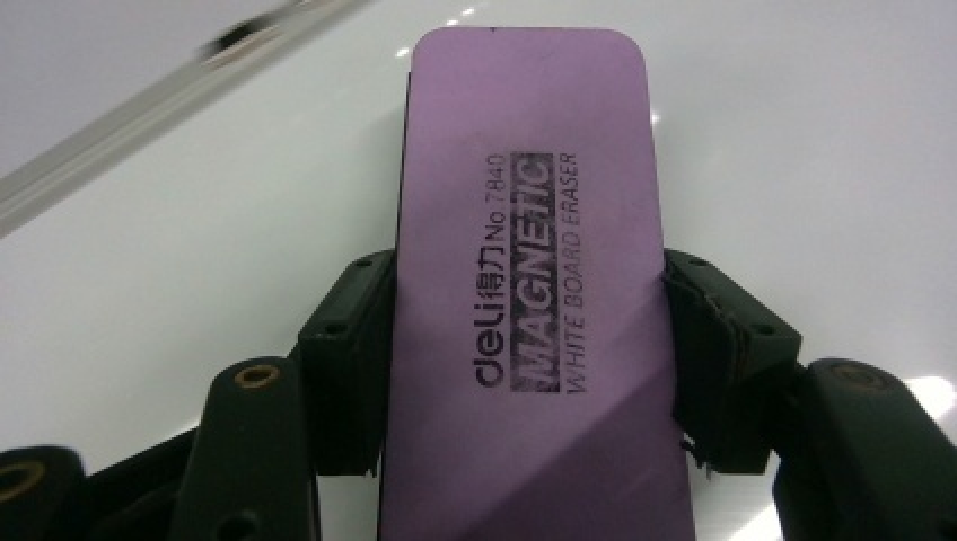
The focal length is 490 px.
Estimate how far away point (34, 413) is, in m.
0.125
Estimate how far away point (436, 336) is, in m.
0.080
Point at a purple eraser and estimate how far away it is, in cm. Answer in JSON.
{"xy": [536, 456], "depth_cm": 7.4}
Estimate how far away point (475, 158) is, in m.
0.091
